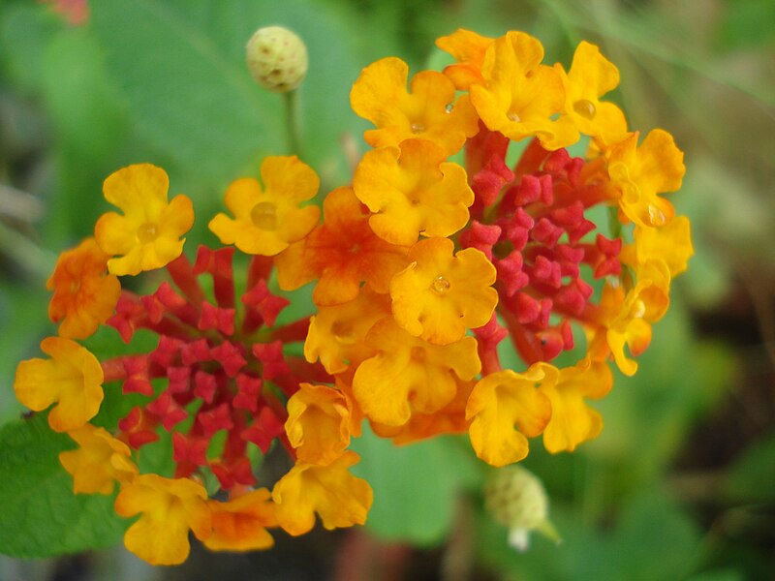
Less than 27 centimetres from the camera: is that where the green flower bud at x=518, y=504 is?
yes
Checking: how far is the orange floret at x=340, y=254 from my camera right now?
Roughly 9.3 centimetres.
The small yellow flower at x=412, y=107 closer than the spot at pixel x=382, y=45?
yes
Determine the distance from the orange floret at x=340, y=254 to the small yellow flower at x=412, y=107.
Just about 1.4 centimetres.
